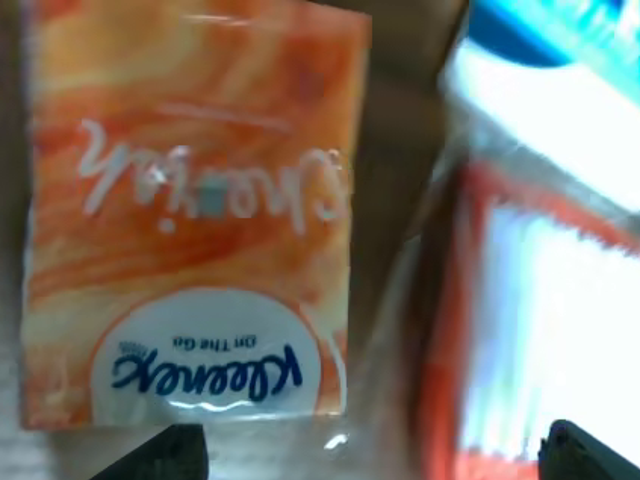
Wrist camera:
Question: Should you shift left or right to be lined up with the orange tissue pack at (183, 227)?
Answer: left

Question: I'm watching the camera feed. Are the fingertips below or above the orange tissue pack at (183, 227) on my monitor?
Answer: below

